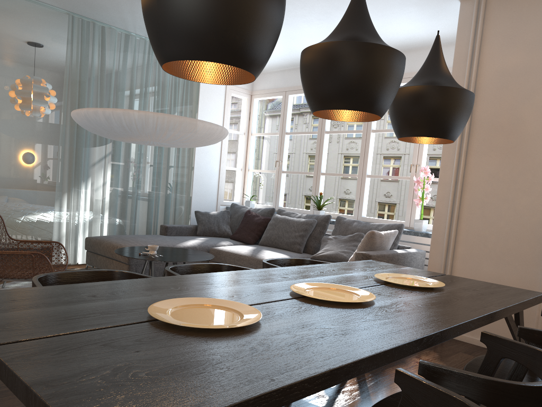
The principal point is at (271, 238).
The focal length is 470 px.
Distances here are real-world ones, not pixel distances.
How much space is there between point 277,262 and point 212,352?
1.81m

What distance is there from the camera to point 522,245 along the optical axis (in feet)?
11.7

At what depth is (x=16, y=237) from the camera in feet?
16.0

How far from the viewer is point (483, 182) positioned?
12.3 feet

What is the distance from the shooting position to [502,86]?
3643 mm

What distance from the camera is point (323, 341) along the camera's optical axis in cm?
133

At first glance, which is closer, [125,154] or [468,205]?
[468,205]

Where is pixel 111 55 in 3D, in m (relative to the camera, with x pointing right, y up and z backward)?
(-1.82, 2.09, -5.35)

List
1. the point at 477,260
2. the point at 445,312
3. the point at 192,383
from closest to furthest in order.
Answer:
the point at 192,383 → the point at 445,312 → the point at 477,260

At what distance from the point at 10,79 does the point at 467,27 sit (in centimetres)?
427

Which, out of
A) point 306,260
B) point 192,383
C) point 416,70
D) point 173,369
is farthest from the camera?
point 416,70

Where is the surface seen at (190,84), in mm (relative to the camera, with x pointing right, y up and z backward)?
(-1062, 2027, -6159)

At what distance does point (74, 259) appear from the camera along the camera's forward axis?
5354 millimetres

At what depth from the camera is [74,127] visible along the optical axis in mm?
5158

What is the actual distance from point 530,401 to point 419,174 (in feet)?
13.9

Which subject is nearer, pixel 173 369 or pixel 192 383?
pixel 192 383

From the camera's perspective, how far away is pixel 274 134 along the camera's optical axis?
664 cm

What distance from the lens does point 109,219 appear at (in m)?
5.59

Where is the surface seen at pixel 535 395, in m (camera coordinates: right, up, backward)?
(0.66, -0.39, -1.16)

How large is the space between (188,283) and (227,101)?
16.9 feet

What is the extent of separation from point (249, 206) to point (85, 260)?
2.32 meters

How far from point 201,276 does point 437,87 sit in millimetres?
1387

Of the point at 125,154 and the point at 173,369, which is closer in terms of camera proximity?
the point at 173,369
